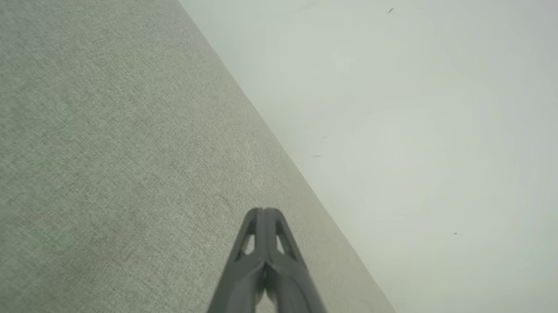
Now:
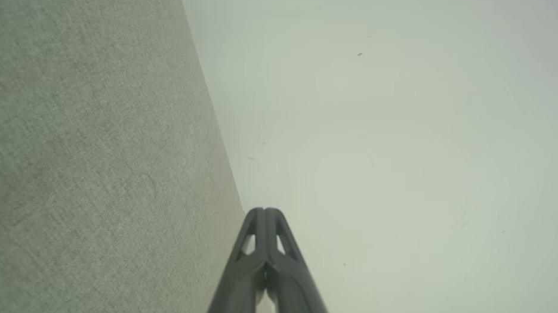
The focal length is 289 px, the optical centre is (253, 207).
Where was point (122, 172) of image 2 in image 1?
[197, 198]
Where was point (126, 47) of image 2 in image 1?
[170, 96]
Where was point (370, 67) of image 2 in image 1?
[408, 13]
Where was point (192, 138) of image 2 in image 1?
[251, 152]
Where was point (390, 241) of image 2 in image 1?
[506, 187]
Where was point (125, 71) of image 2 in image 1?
[174, 115]
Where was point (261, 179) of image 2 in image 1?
[334, 171]
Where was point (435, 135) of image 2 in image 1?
[515, 50]
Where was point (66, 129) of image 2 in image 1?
[143, 175]
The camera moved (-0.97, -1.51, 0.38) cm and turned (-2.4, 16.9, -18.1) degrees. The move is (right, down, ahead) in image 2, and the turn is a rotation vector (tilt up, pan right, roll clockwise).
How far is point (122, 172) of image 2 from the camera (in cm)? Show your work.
Same point in image 1: (197, 198)
Lens distortion: small
Corrected for the turn = (197, 198) rotated by (2.4, -16.9, 18.1) degrees = (110, 151)
Disparity in y = 151 − 172 = -21 px
Pixels from centre = 151 − 207 = -56 px
Depth = (focal length × move down − pixels from centre × move ahead) / disparity = (289 × (-1.51) − (-56) × 0.38) / (-21) = (-436.39 − (-21.28)) / (-21) = -415.11 / (-21) = 19.8 cm
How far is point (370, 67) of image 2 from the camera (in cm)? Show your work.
Same point in image 1: (408, 13)
Lens distortion: small
Corrected for the turn = (408, 13) rotated by (2.4, -16.9, 18.1) degrees = (361, 61)
Disparity in x = 361 − 370 = -9 px, too small to triangulate
Estimated depth ≈ 53.4 cm
